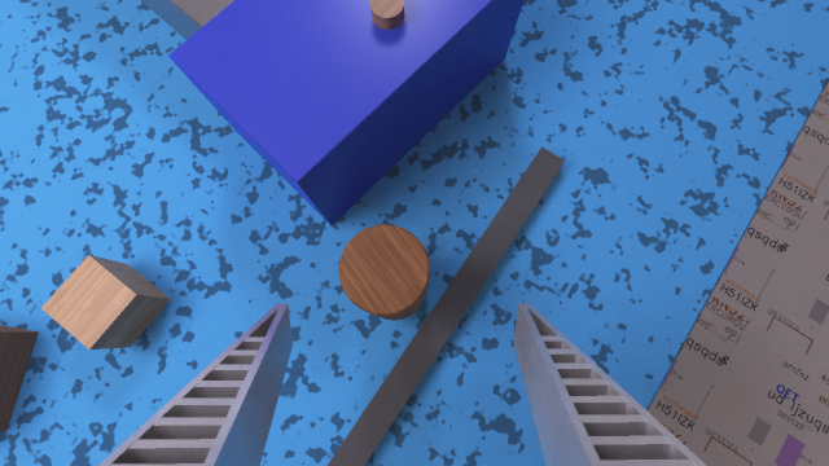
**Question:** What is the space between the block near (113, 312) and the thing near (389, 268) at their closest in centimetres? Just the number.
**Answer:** 10

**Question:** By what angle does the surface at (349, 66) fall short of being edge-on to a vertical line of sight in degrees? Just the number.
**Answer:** 90

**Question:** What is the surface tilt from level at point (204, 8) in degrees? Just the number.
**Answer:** 0

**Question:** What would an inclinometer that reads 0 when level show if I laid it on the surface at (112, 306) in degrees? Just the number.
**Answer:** 0

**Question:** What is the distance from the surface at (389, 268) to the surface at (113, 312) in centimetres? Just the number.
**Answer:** 14

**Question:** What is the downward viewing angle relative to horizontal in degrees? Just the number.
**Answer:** 78

